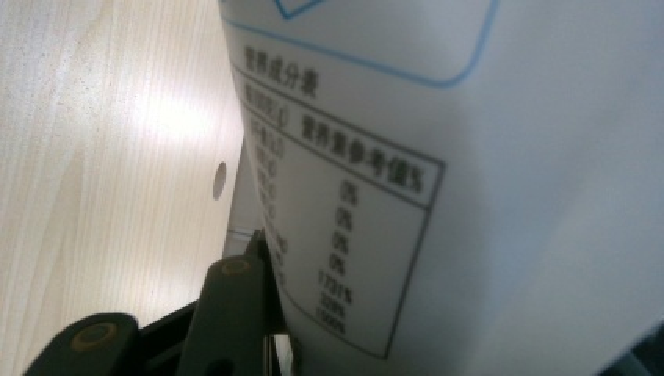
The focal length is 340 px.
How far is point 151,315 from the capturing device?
293 millimetres

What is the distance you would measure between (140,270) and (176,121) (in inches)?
4.78

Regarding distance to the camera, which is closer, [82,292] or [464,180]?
[464,180]

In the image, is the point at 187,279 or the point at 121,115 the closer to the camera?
the point at 121,115

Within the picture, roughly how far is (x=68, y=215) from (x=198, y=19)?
196mm

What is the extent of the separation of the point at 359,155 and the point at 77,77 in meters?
0.179

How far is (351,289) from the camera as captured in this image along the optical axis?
0.061 metres

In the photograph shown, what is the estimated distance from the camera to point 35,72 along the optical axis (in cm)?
14.2

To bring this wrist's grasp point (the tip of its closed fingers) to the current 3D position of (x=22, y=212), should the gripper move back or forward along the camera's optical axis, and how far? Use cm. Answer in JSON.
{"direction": "forward", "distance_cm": 3.5}

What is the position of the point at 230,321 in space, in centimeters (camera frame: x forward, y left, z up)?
(6.7, 2.0, -2.6)

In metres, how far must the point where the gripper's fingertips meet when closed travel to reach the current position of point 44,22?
0.154

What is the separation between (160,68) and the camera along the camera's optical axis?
0.241 metres

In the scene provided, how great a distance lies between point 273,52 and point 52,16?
6.10 inches

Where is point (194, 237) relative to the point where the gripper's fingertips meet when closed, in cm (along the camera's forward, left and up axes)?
(26.0, 15.8, -4.8)

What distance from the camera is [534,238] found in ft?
0.169

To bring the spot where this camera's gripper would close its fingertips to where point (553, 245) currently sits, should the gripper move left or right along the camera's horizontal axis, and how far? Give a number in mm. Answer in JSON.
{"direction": "right", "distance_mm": 26}

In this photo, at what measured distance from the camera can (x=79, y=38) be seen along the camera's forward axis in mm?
162

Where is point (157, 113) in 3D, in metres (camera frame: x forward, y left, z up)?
(0.248, 0.127, 0.054)

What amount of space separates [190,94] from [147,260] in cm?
14.5

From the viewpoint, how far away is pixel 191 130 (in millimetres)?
315

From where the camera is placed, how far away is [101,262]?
0.687 ft

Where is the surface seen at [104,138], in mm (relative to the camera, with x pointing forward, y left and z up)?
(192, 129, 28)

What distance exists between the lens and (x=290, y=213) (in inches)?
2.49

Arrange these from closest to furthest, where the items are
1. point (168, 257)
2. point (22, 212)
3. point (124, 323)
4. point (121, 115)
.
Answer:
point (124, 323) < point (22, 212) < point (121, 115) < point (168, 257)

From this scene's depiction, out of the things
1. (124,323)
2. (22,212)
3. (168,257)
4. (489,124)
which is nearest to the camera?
(489,124)

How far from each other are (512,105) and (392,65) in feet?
0.056

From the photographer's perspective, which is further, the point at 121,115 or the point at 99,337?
the point at 121,115
